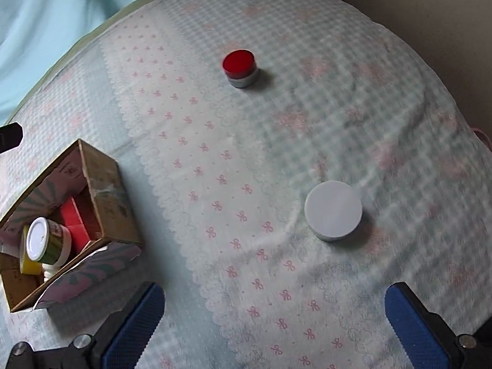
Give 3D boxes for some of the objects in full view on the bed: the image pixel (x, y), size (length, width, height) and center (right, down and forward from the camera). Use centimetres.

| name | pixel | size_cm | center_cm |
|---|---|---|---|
| red-lidded jar | [239, 66] | [5.5, 5.0, 4.5] | [-1.0, -18.6, 40.3] |

